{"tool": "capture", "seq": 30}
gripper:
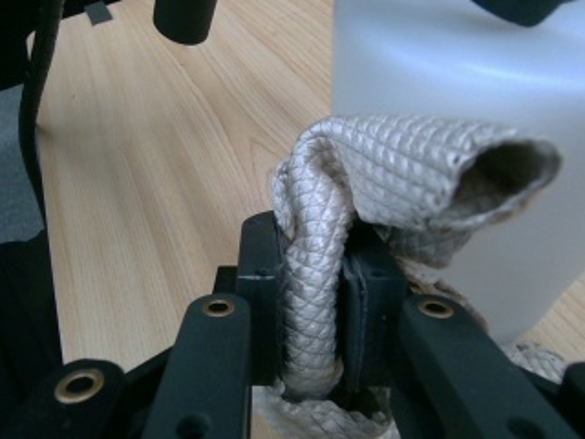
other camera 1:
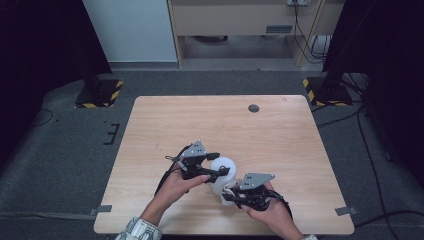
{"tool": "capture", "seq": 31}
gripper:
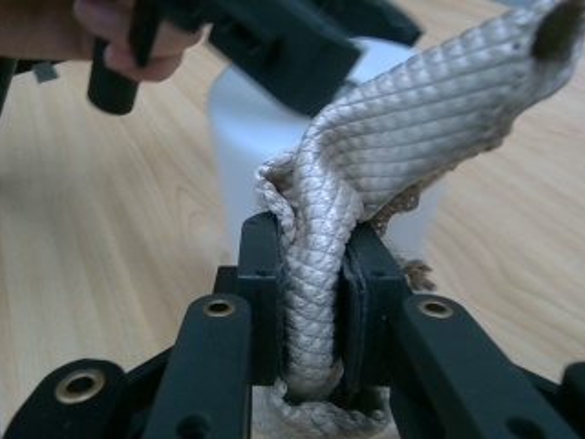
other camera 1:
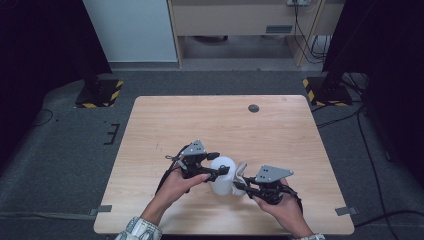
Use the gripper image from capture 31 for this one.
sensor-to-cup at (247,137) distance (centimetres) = 9.3
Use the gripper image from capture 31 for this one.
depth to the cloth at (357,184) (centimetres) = 8.8
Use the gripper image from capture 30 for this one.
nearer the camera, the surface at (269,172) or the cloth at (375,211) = cloth at (375,211)
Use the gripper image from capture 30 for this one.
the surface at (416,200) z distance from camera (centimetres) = 6.6
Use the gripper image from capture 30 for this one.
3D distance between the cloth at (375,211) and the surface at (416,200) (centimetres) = 1.3
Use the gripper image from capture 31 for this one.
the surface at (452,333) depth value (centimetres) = 6.5
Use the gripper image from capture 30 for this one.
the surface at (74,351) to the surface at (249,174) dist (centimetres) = 12.5
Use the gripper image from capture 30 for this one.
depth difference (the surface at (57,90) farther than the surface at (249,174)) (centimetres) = 7.6
